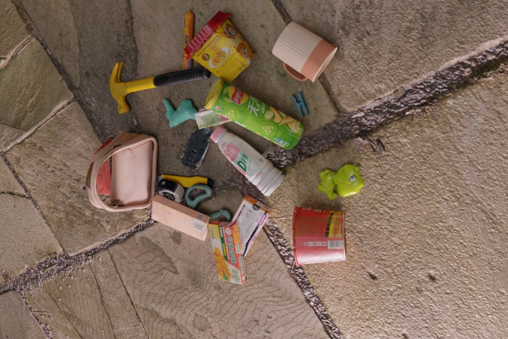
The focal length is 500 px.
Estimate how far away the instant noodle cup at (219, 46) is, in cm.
108.4
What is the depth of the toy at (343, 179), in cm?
110.7
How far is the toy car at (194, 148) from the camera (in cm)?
123.3
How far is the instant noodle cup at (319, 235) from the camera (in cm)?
112.1
